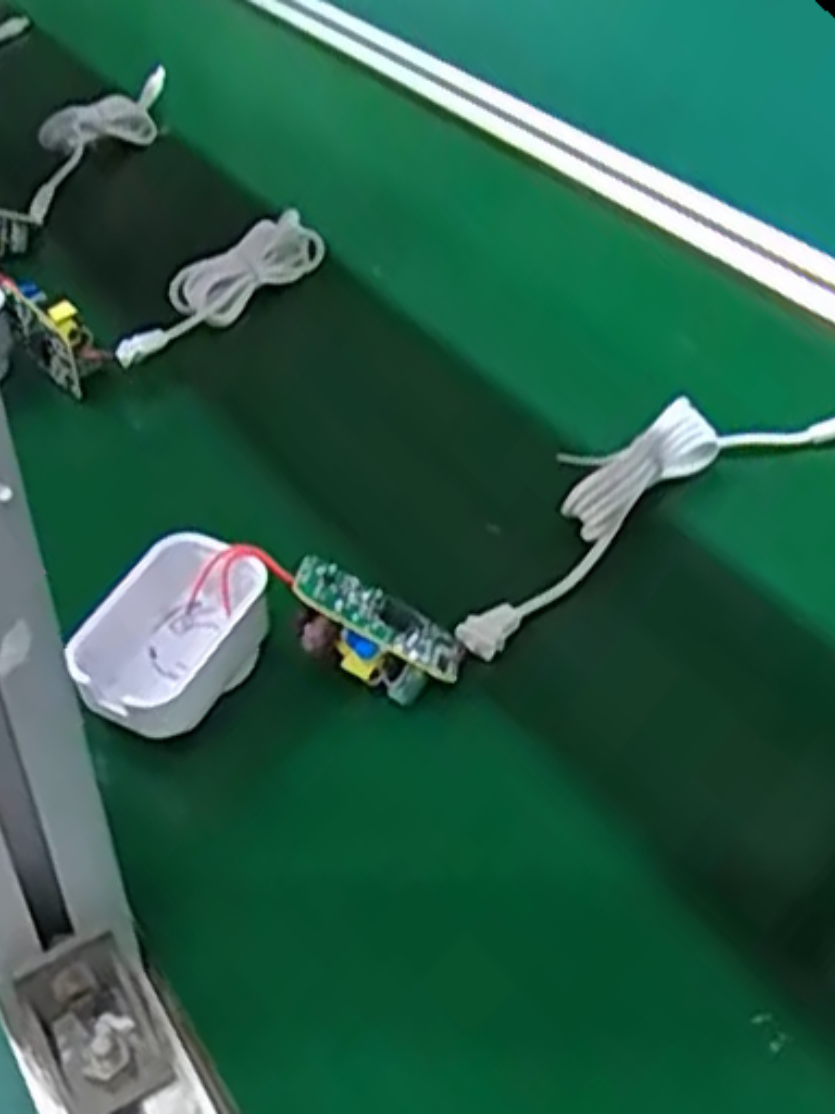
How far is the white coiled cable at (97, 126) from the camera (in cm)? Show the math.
Opposite edges: (162, 66), (29, 220)
Actual size ≈ 12.4 cm
Apparent size = √((162 − 29)² + (220 − 66)²) = 203 px
Focal length ≈ 1250 px
Depth = focal length × actual size ÷ apparent size = 1250 × 12.4 ÷ 203 = 76.4 cm
